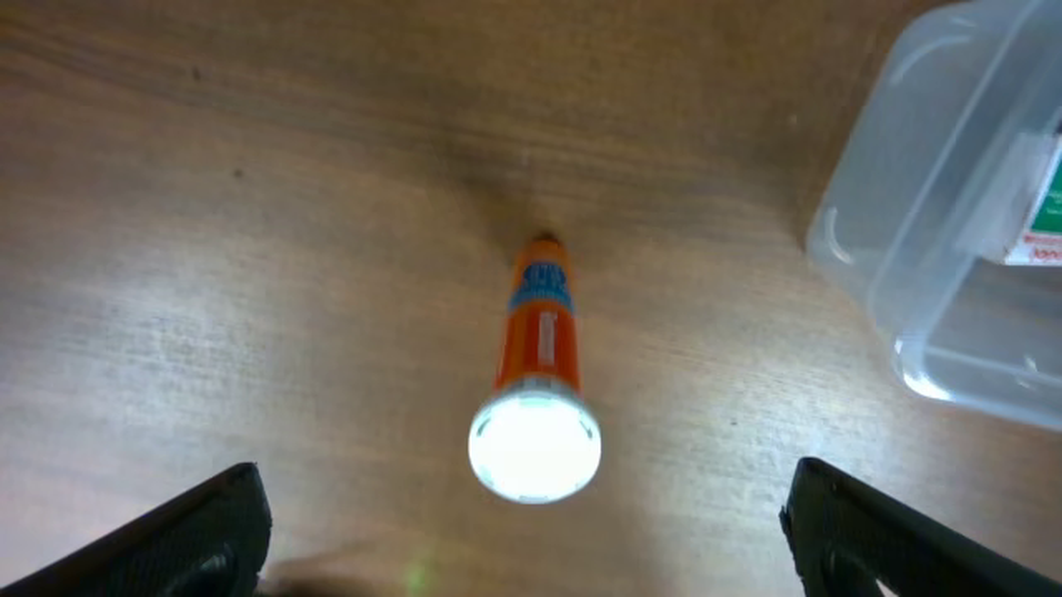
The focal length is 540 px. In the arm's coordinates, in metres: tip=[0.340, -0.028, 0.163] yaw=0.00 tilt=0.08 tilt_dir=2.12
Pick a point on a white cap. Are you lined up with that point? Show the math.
White cap: pixel (536, 433)
Spot straight below the gripper: (546, 237)
Gap right in the picture: about 0.000 m
Gap up in the picture: about -0.016 m
Picture right, in the arm's axes = (cos(yaw), sin(yaw)) = (cos(0.00), sin(0.00)) = (1.000, 0.000)
Picture up, in the arm's axes = (-sin(yaw), cos(yaw)) = (0.000, 1.000)
Move = gap right * picture right + gap up * picture up = 0.000 * (1.000, 0.000) + (-0.016) * (0.000, 1.000) = (0.000, -0.016) m
Goal = tip + move = (0.340, -0.028) + (0.000, -0.016) = (0.340, -0.044) m
Length of the move = sqrt(0.000^2 + (-0.016)^2) = 0.016 m
Lined up (within 0.02 m)? 0.016 < 0.02, so yes
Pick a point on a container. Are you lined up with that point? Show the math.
Container: pixel (946, 160)
Spot straight below the gripper: (546, 237)
Gap right in the picture: about 0.126 m
Gap up in the picture: about 0.045 m
Picture right, in the arm's axes = (cos(yaw), sin(yaw)) = (cos(0.00), sin(0.00)) = (1.000, 0.000)
Picture up, in the arm's axes = (-sin(yaw), cos(yaw)) = (0.000, 1.000)
Move = gap right * picture right + gap up * picture up = 0.126 * (1.000, 0.000) + 0.045 * (0.000, 1.000) = (0.126, 0.045) m
Goal = tip + move = (0.340, -0.028) + (0.126, 0.045) = (0.466, 0.017) m
Length of the move = sqrt(0.126^2 + 0.045^2) = 0.134 m
Lined up (within 0.02 m)? 0.134 >= 0.02, so no
